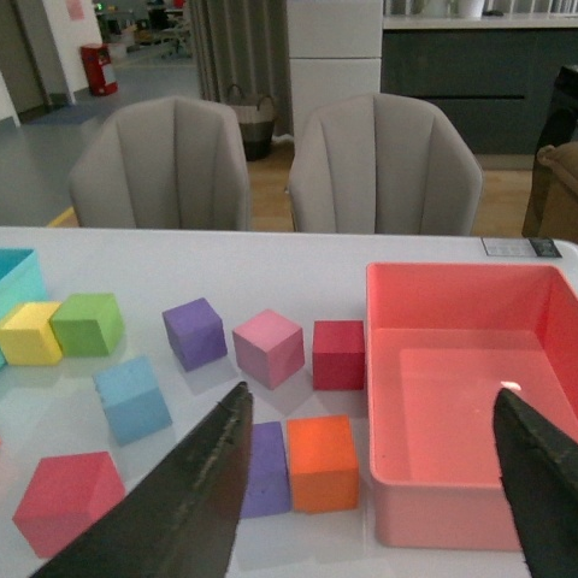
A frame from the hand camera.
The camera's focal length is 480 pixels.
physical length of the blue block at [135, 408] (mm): 82
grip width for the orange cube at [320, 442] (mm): 59
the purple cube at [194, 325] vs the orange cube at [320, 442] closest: orange cube
